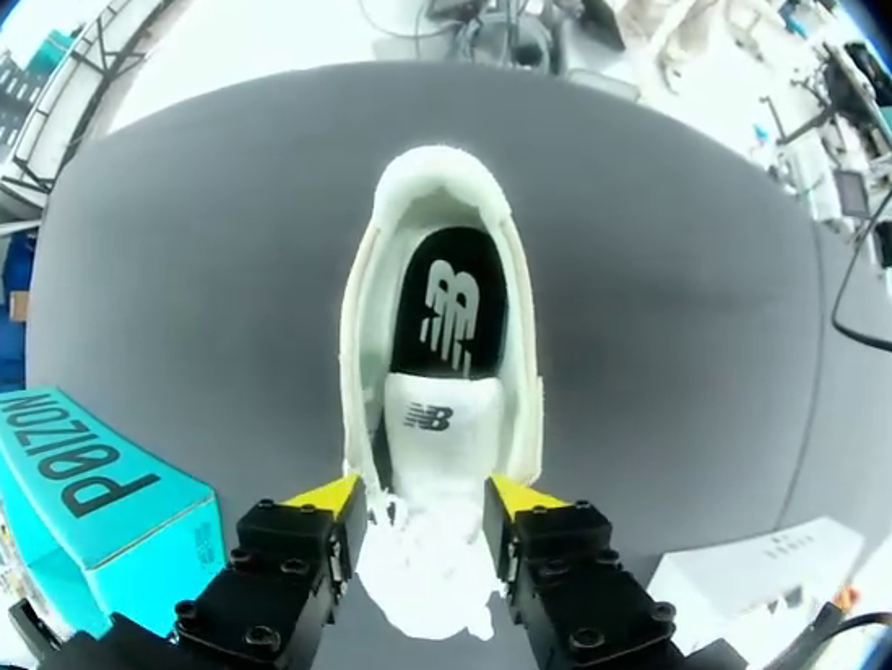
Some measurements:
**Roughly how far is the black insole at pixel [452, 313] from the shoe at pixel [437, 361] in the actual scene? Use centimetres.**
2.7 centimetres

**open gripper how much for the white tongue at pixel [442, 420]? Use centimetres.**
4.8 centimetres

